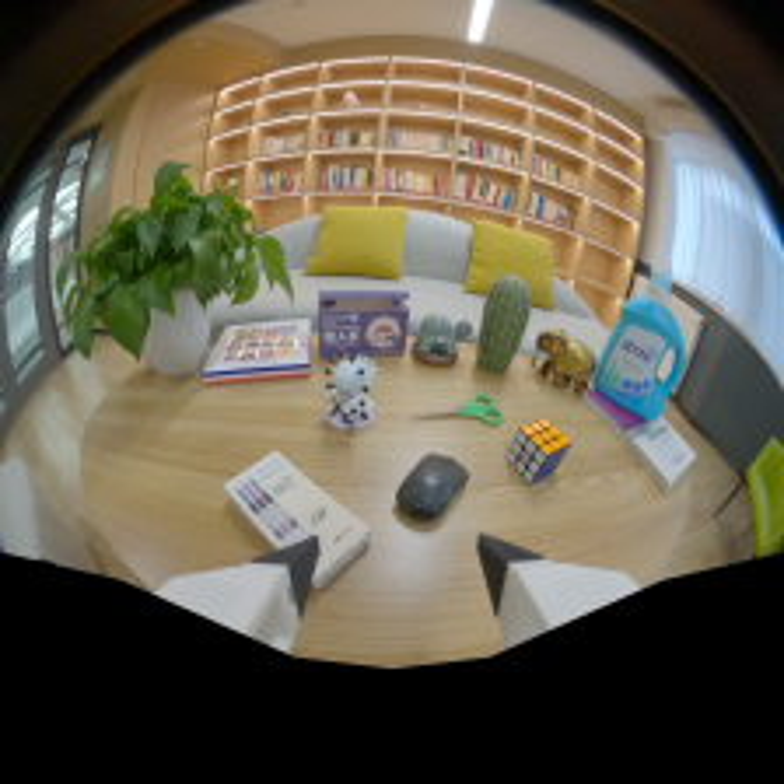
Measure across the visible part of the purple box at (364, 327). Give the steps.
Physical size ≈ 15.6 cm
Opposite edges: (320, 327), (407, 327)
Apparent size = 407 − 320 = 87 px
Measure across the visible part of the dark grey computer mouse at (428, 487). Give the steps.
Physical size ≈ 5.4 cm
Opposite edges: (408, 472), (450, 504)
Apparent size = √((450 − 408)² + (504 − 472)²) = 53 px
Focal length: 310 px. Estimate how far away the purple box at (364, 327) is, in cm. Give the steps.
Distance from the camera = focal length × physical size / apparent size = 310 × 15.6 / 87 = 55.6 cm
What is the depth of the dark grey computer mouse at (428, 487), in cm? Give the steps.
Distance from the camera = focal length × physical size / apparent size = 310 × 5.4 / 53 = 31.6 cm
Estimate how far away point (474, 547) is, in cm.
27.0
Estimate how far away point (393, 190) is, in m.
2.001
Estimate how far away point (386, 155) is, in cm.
186.7
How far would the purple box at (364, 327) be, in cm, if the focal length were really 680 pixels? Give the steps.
Distance from the camera = focal length × physical size / apparent size = 680 × 15.6 / 87 = 121.9 cm
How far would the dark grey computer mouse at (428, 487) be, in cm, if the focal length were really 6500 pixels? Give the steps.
Distance from the camera = focal length × physical size / apparent size = 6500 × 5.4 / 53 = 662.3 cm
